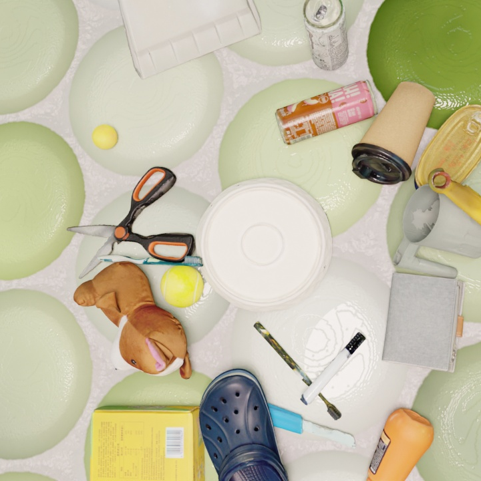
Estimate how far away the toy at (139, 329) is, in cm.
89.3
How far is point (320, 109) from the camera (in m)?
0.897
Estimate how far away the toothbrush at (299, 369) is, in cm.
90.6
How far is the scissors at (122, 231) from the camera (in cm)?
98.0
